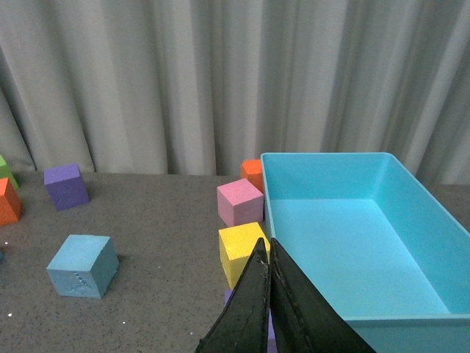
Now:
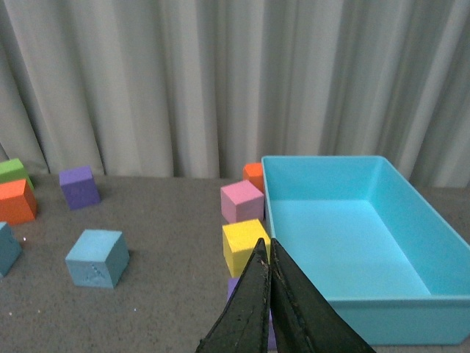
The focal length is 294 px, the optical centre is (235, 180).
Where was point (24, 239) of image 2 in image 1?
[6, 243]
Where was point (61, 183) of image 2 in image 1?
[46, 182]
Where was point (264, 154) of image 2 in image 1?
[264, 150]
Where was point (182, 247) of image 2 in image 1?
[176, 251]
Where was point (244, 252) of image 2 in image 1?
[242, 259]
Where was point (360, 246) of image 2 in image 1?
[367, 250]
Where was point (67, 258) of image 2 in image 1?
[49, 267]
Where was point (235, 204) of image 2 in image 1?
[232, 205]
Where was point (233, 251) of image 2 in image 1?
[230, 258]
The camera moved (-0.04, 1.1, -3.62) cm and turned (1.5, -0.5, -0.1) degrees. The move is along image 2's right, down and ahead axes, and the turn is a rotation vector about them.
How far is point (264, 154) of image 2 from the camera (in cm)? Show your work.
Same point in image 1: (264, 150)
Lens distortion: small
With the camera's turn undone = (264, 150) rotated by (-1.5, 0.5, 0.1) degrees = (267, 158)
Parallax in y = 158 - 154 = 4 px, too small to triangulate
Depth by eye ~ 69.2 cm
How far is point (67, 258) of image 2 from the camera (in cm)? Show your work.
Same point in image 1: (49, 267)
Lens distortion: small
With the camera's turn undone = (49, 267) rotated by (-1.5, 0.5, 0.1) degrees = (51, 275)
Parallax in y = 275 - 258 = 17 px
Pixels from centre = 275 - 180 = 95 px
Depth = (focal length * move down - pixels from centre * move ahead) / parallax = (294 * 1.1 - 95 * (-3.62)) / 17 = (323.4 - (-343.9)) / 17 = 667.3 / 17 = 39.3 cm
